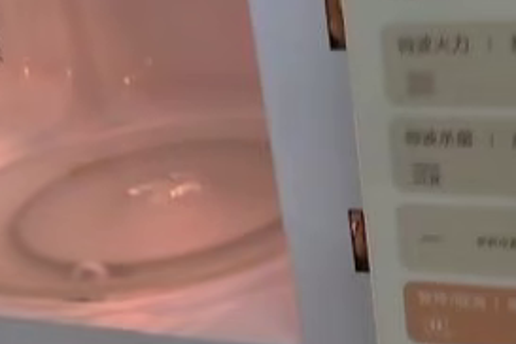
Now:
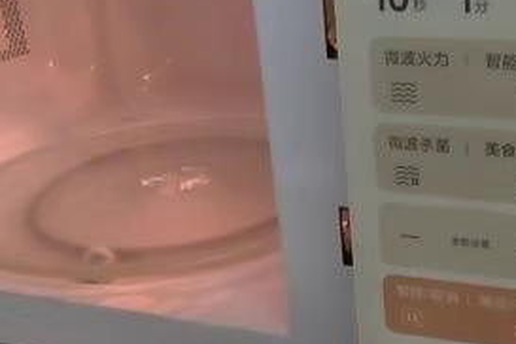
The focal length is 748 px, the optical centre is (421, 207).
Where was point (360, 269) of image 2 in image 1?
[376, 276]
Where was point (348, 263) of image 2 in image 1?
[362, 270]
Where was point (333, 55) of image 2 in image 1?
[338, 46]
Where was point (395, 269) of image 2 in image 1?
[417, 275]
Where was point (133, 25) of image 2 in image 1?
[111, 28]
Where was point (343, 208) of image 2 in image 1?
[353, 211]
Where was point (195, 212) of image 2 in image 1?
[189, 221]
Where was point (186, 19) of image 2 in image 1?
[166, 19]
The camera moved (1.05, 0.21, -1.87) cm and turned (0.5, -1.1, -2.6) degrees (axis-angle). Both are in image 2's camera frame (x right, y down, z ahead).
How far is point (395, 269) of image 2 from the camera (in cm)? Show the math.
Same point in image 1: (417, 275)
Lens distortion: small
Without the rotation = (417, 275) rotated by (-0.5, 1.1, 2.6) degrees = (428, 282)
Disparity in x = 428 - 395 = 33 px
Pixels from centre = 428 - 421 = 7 px
Depth = (focal length × move right - pixels from centre × move ahead) / disparity = (748 × 1.05 - 7 × (-1.87)) / 33 = (785.4 - (-13.09)) / 33 = 798.49 / 33 = 24.2 cm
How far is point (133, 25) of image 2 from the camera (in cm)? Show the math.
Same point in image 1: (111, 28)
Lens distortion: small
Without the rotation = (111, 28) rotated by (-0.5, 1.1, 2.6) degrees = (137, 23)
Disparity in x = 137 - 133 = 4 px, too small to triangulate
Depth by eye ≈ 58.1 cm
